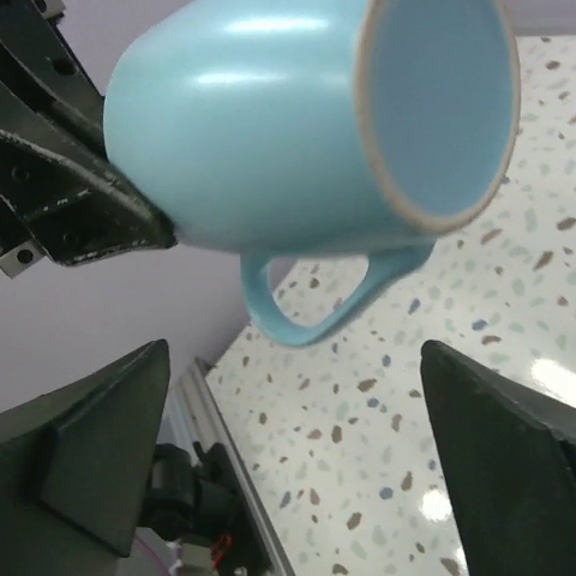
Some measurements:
Seen from the camera, does reaching the handle at (389, 264) from its right put the hand between the light blue mug at (301, 129) and the handle at (389, 264)? no
After a left-right mirror of this image, would the handle at (389, 264) sit in the right or left half? left
